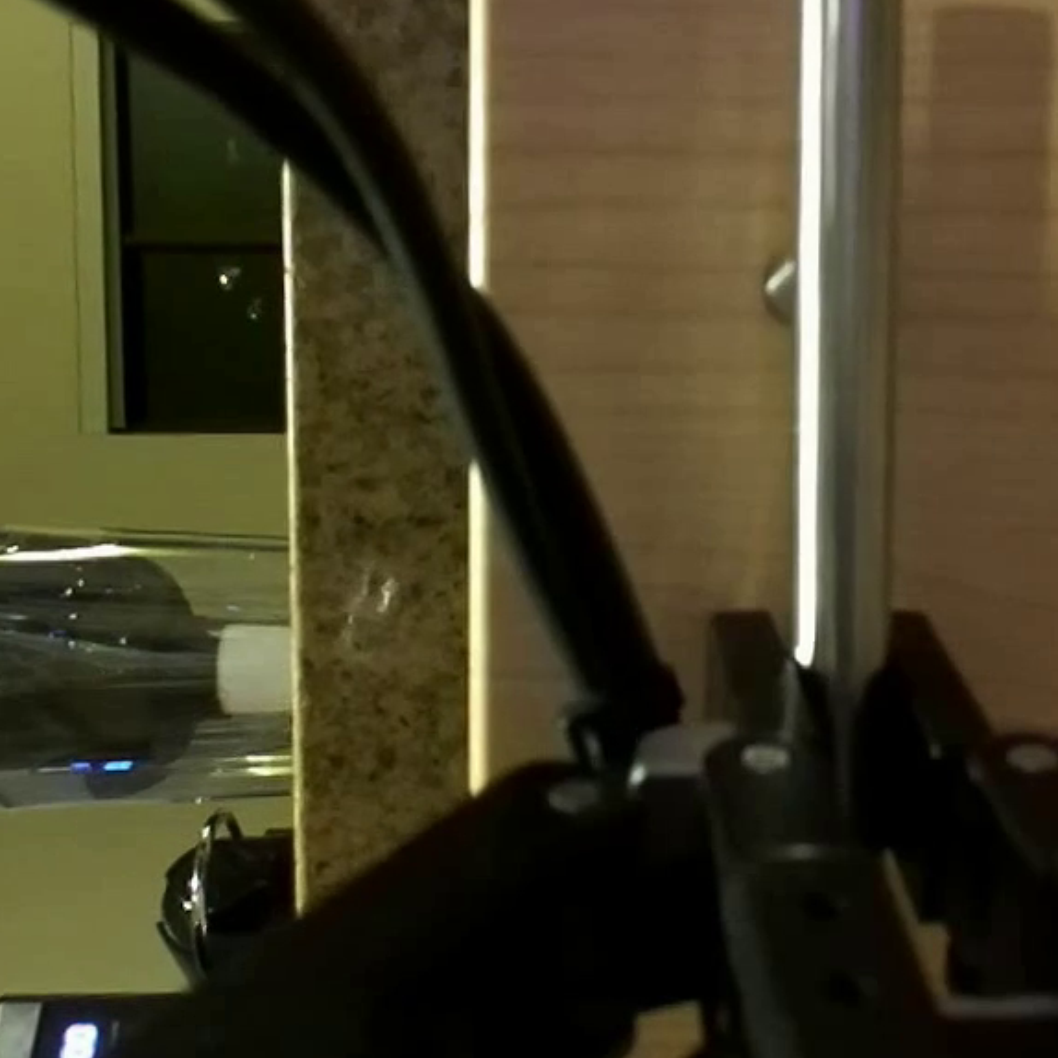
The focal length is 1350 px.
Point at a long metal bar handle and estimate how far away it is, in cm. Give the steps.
Location: (861, 293)
Opposite edges: (795, 324), (892, 326)
Span in pixels = √((892 − 795)² + (326 − 324)²) = 97 px
Real span ≈ 1.1 cm
Distance from the camera = focal length × real span ÷ span in pixels = 1350 × 1.1 ÷ 97 = 15.3 cm
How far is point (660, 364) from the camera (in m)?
0.178
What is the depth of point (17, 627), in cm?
68.5
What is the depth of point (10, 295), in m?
4.453
